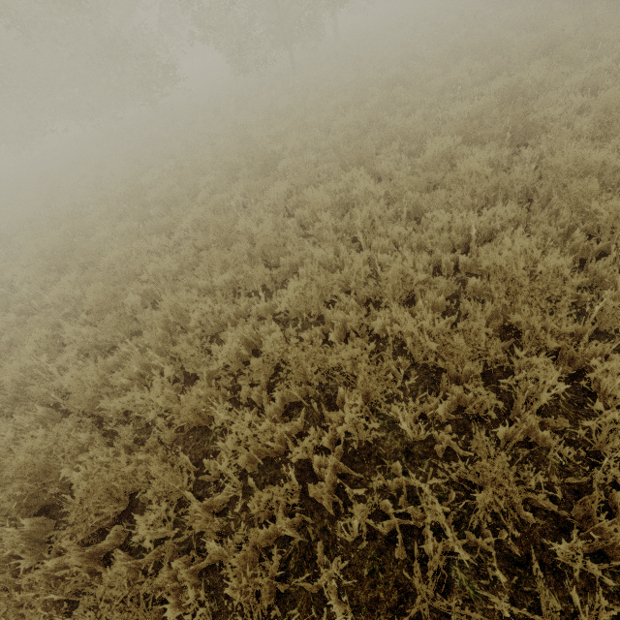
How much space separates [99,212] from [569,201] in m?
11.0

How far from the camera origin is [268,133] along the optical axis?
1026 centimetres

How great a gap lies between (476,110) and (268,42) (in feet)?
42.6

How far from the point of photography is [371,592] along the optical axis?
2.34 meters

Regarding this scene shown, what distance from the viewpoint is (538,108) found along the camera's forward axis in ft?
20.6

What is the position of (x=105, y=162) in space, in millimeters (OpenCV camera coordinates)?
(-10265, -7402, 15531)

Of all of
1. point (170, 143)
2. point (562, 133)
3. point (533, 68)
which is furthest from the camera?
point (170, 143)

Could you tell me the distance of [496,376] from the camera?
3.21m

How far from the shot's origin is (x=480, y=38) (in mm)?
11203

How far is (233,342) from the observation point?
3914mm

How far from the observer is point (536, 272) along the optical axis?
3469mm

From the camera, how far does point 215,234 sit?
638 cm

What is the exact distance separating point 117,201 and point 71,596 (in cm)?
1070

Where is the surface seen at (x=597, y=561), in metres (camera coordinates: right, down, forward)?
(1.98, 1.74, 2.14)

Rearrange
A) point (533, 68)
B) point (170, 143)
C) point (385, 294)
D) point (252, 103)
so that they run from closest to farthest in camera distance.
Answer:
point (385, 294) → point (533, 68) → point (170, 143) → point (252, 103)

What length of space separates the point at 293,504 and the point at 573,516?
2.22m

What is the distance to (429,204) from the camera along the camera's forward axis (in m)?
5.03

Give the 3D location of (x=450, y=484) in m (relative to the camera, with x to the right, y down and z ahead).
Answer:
(1.21, 1.51, 2.67)

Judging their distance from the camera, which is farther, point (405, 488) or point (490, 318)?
point (490, 318)

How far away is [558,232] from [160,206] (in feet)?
30.0

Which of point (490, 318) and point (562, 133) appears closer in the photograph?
point (490, 318)
